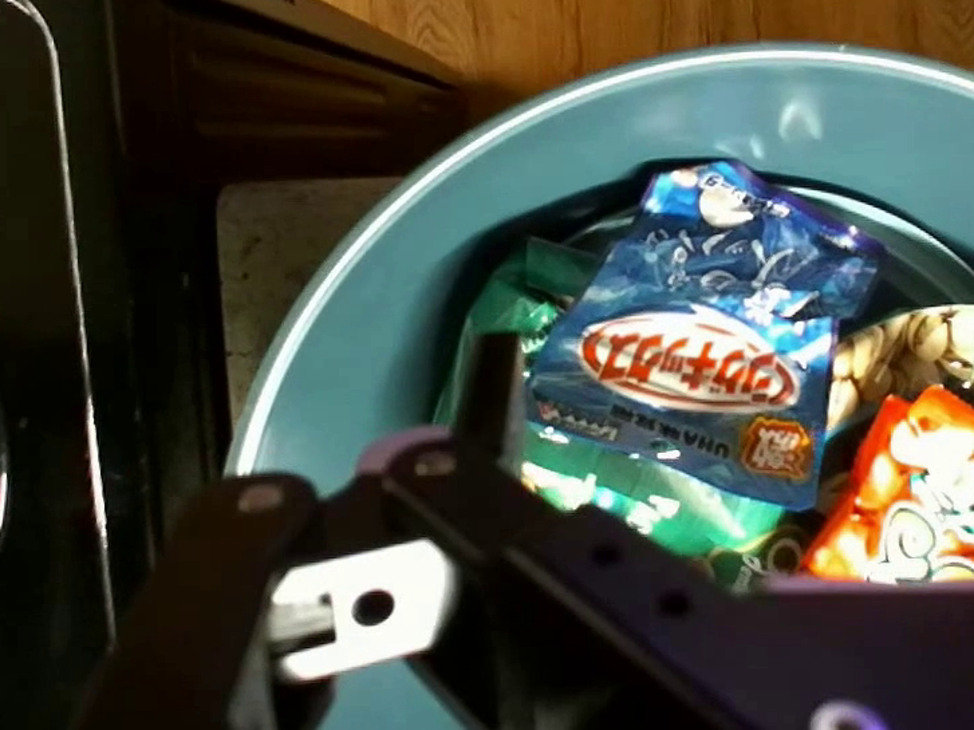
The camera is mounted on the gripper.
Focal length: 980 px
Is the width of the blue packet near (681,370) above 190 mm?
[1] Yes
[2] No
2
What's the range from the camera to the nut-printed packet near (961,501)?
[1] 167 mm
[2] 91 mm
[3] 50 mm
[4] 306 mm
4
